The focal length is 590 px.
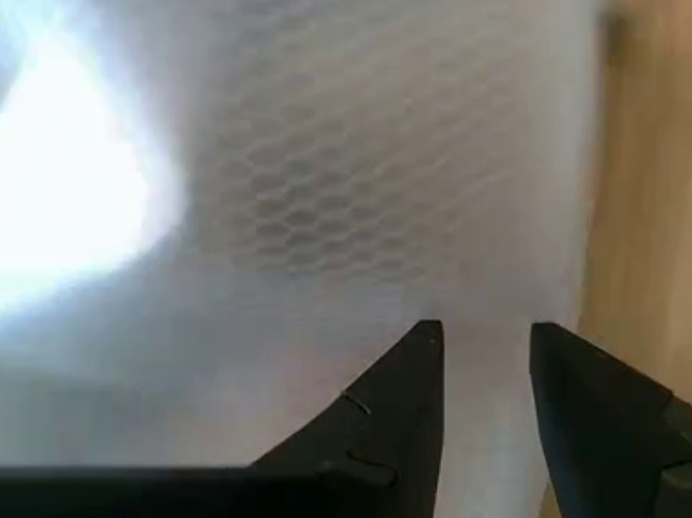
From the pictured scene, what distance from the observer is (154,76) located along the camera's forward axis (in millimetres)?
129

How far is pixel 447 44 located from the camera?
12.2cm

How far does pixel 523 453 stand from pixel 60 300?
0.398ft

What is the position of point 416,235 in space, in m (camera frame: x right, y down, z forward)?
(0.016, -0.005, 0.133)

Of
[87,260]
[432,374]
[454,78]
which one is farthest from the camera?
[87,260]

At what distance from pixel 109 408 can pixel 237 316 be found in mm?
48

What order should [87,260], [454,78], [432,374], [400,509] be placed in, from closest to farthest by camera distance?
1. [400,509]
2. [432,374]
3. [454,78]
4. [87,260]

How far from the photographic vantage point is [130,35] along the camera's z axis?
5.04 inches

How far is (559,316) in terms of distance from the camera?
0.142 m

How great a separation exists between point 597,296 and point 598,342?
1.2cm

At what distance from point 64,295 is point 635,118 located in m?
0.158

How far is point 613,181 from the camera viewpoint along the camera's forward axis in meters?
0.151

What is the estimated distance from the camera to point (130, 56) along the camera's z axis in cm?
12.9

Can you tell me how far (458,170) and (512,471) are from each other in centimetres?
7.3

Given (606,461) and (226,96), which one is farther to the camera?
(226,96)

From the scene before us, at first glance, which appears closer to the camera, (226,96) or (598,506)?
(598,506)

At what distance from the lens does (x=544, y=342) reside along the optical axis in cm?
9.1

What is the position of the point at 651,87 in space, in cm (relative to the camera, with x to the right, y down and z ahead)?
(8.6, -4.8, 15.2)

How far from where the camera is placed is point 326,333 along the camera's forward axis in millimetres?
143

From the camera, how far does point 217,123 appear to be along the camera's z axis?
0.128 meters

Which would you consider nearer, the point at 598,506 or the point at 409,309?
the point at 598,506

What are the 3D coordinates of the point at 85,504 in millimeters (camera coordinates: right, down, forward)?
(-15, 14, 36)

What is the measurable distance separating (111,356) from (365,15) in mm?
106
